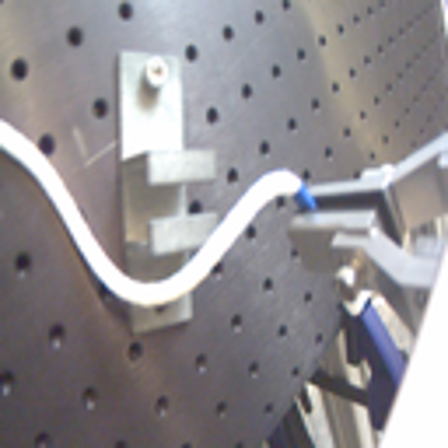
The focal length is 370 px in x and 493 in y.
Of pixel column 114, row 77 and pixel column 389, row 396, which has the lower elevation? pixel column 114, row 77
